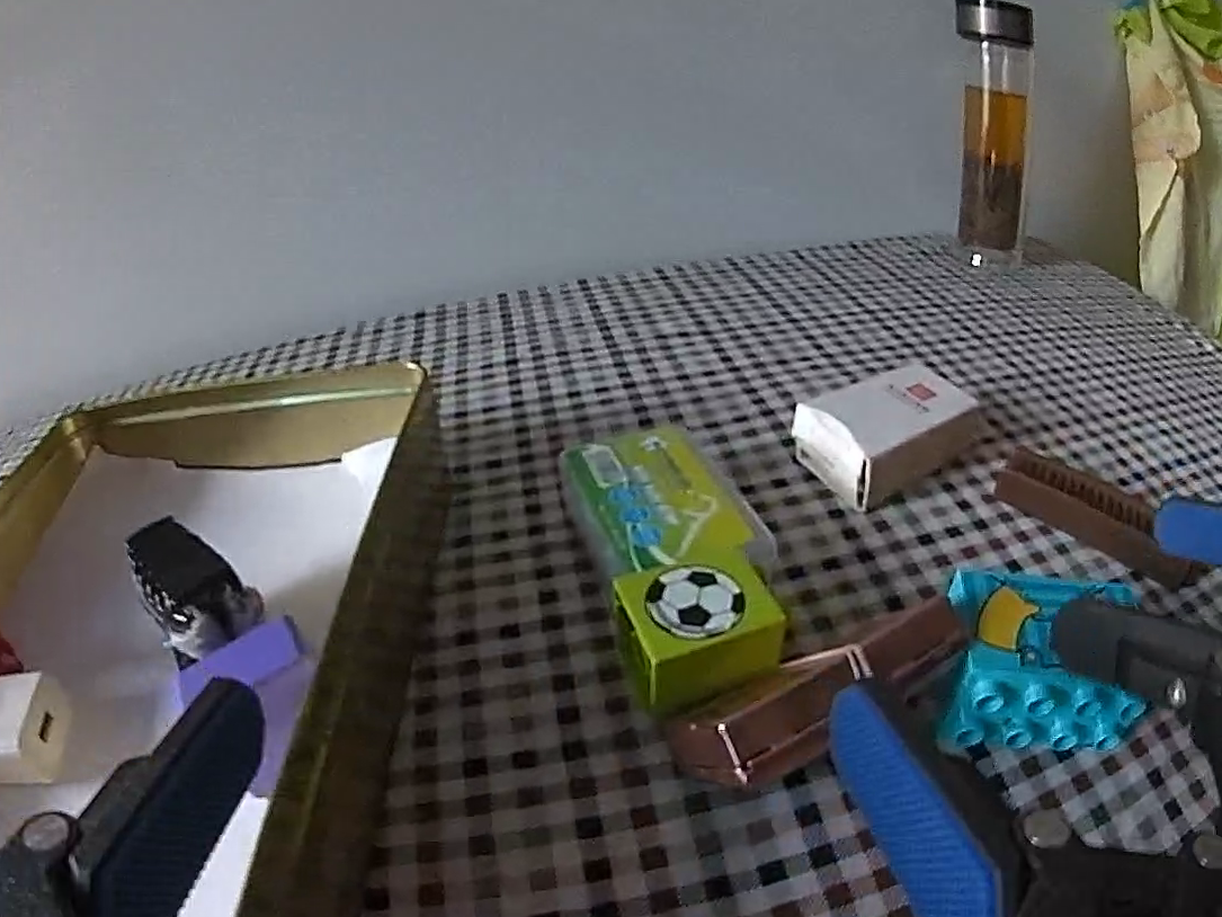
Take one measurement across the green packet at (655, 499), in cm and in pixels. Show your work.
Physical size ≈ 5.6 cm
Edge pixels: (569, 505), (741, 495)
Size in pixels = √((741 - 569)² + (505 - 495)²) = 172 px
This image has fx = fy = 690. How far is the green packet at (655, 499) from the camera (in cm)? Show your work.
Distance = focal length × physical size / size in pixels = 690 × 5.6 / 172 = 22.5 cm
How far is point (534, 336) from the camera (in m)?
0.392
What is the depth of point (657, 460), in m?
0.235
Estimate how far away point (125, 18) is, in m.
0.303
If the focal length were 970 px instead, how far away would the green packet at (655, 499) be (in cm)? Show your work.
Distance = focal length × physical size / size in pixels = 970 × 5.6 / 172 = 31.6 cm
